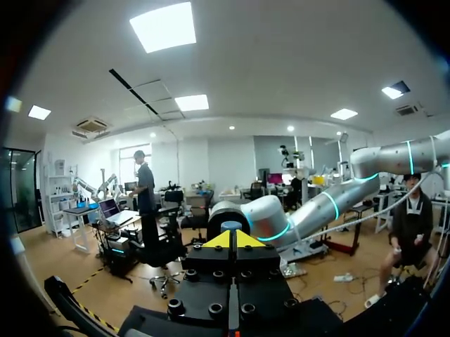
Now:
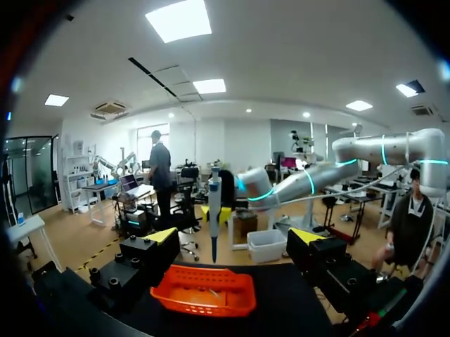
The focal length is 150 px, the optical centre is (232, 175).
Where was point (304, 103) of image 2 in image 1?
[288, 116]
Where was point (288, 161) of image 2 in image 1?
[274, 177]
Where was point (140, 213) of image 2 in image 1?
[124, 240]
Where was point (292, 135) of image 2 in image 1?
[282, 150]
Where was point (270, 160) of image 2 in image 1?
[255, 177]
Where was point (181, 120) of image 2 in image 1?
[163, 140]
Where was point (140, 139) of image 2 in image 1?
[122, 160]
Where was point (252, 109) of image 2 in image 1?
[235, 126]
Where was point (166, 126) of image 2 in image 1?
[148, 147]
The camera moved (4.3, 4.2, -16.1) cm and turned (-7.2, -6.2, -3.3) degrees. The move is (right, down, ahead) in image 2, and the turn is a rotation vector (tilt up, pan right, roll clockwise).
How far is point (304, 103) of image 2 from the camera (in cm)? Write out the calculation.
Match in image 1: (288, 116)
Lens distortion: too large to triangulate
Depth ≈ 327.6 cm
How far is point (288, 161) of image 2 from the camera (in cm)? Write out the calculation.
Match in image 1: (274, 177)
Lens distortion: small
Without the rotation = (274, 177) rotated by (7.2, 6.2, 3.3) degrees = (293, 161)
Disparity in x = 293 − 288 = 5 px, too small to triangulate
Depth ≈ 494.2 cm
